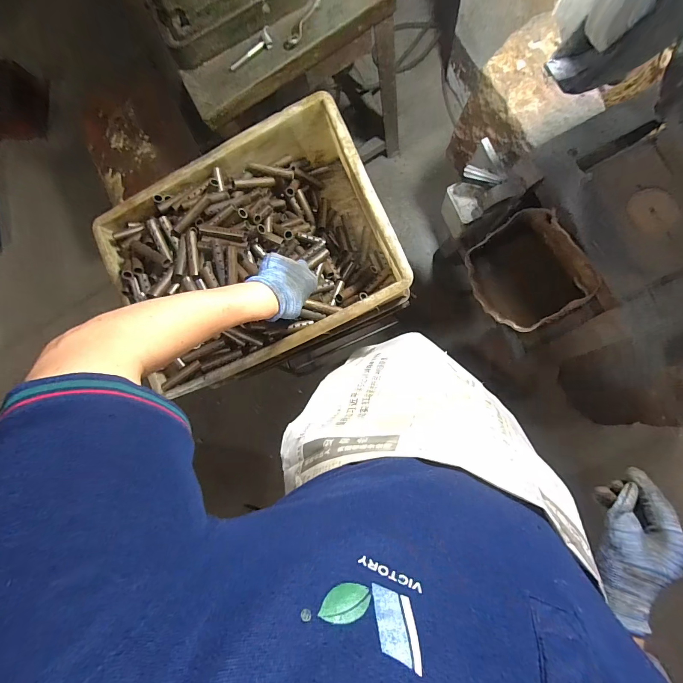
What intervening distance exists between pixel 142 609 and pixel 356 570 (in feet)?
0.309

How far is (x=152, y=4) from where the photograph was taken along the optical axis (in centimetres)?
76.4

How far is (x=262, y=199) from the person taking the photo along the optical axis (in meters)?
0.595

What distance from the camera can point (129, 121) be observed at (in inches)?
43.44

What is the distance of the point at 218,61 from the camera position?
30.55 inches

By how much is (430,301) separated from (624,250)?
855 mm

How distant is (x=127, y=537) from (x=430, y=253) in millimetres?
1304

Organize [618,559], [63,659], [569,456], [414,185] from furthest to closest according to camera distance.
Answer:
[414,185], [569,456], [618,559], [63,659]

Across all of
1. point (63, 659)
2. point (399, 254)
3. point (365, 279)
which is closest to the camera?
point (63, 659)

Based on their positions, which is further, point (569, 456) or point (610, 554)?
point (569, 456)

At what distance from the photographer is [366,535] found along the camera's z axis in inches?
7.56

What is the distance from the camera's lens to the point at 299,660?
13.4 centimetres

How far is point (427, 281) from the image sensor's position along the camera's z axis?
1342 millimetres

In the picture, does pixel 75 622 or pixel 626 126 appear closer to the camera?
pixel 75 622

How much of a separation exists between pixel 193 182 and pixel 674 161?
0.677 m

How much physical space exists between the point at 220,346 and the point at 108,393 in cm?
35.6

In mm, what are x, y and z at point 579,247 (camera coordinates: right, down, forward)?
(379, -150, 547)

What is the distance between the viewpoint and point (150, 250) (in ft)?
1.855

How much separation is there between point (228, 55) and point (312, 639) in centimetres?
101.9

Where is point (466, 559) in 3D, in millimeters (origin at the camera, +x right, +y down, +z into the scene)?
(72, 126, 198)

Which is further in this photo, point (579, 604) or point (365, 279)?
point (365, 279)

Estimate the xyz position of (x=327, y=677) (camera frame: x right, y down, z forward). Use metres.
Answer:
(-0.005, 0.129, 0.132)

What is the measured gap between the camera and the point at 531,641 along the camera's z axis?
16.8cm
